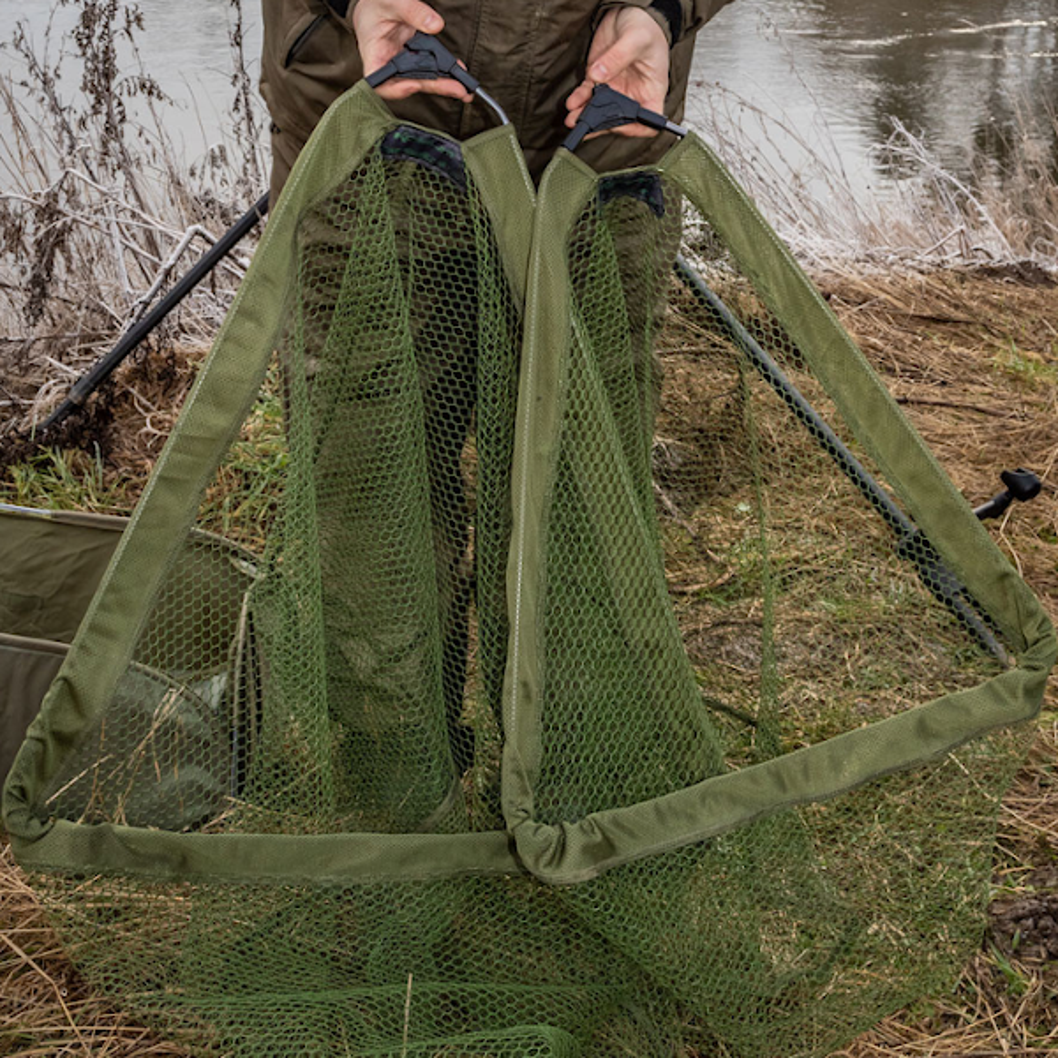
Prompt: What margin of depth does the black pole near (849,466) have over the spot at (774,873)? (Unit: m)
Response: 0.41 meters

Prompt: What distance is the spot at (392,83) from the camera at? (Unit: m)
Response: 2.32 meters

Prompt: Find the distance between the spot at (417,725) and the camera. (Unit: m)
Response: 2.50 meters

